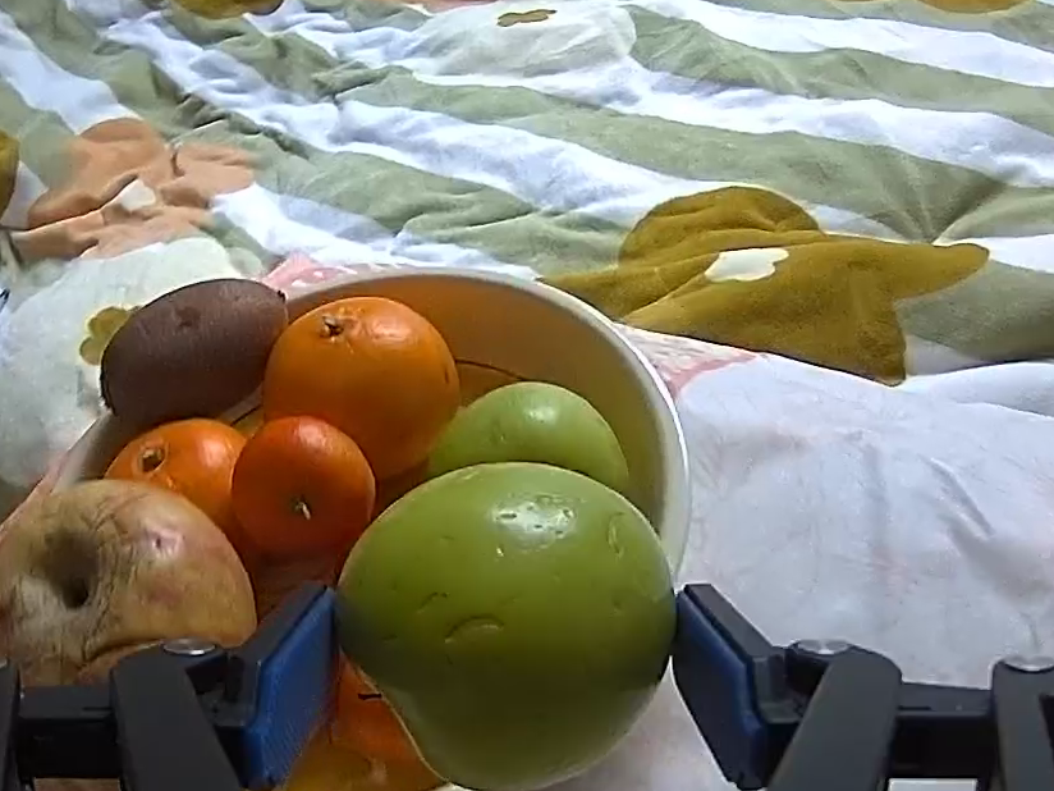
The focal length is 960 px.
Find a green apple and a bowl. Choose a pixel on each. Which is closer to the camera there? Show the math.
Green apple: at (503, 603), depth ≈ 12.0 cm
Bowl: at (503, 325), depth ≈ 31.1 cm
Comparison: 12.0 < 31.1
Closer to the camera: green apple
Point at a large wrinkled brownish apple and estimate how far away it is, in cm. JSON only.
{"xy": [105, 568], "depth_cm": 19.7}
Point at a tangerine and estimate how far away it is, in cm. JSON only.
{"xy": [369, 366], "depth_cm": 27.4}
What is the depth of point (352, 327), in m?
0.28
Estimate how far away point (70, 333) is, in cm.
71.3
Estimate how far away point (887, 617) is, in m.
0.23
